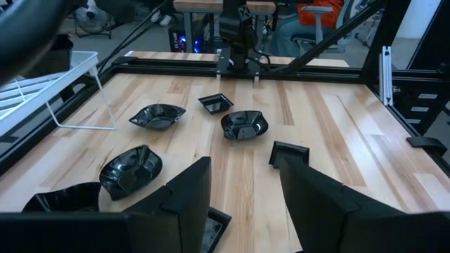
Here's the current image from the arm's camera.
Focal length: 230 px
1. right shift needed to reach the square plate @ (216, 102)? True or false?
false
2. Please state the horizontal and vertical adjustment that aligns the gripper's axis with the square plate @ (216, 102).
1.4 in to the left, 2.7 in down
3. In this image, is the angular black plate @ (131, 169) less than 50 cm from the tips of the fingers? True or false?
true
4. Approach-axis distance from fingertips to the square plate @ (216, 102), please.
16.3 in
